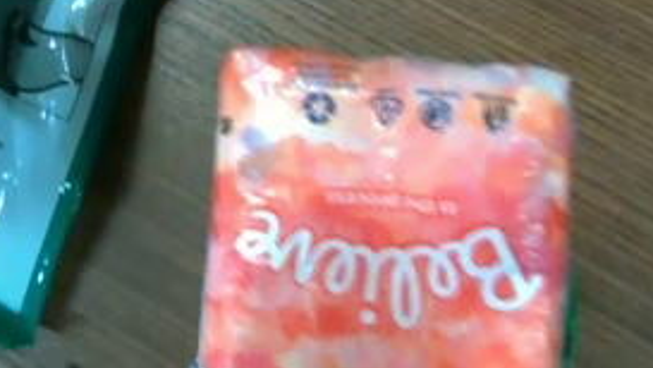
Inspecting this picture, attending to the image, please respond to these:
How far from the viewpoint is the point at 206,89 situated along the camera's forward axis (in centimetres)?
23.2

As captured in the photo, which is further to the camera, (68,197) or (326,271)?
(68,197)

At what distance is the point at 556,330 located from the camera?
116mm

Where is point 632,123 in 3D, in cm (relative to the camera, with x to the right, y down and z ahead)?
(8.6, -1.7, 21.9)

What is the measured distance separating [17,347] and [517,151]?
0.172 m

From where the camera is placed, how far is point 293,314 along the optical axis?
118 millimetres

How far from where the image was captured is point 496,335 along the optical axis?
115 millimetres

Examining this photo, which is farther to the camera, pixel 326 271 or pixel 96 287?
pixel 96 287

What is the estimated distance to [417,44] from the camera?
22.5cm

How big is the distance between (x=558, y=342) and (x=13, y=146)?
0.546 ft

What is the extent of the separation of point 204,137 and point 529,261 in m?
0.138

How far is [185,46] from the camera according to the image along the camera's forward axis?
0.763 ft

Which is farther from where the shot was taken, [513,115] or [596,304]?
[596,304]

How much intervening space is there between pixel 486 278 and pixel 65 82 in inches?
5.77

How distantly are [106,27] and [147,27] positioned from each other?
1.8cm

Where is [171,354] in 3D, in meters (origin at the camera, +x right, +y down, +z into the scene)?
(-0.047, 0.051, 0.235)

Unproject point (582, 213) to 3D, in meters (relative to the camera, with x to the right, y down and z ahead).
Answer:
(0.072, 0.008, 0.221)

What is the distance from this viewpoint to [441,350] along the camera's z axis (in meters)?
0.116

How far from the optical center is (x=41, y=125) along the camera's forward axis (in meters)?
0.219

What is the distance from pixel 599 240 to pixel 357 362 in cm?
12.6

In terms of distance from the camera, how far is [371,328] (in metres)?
0.117
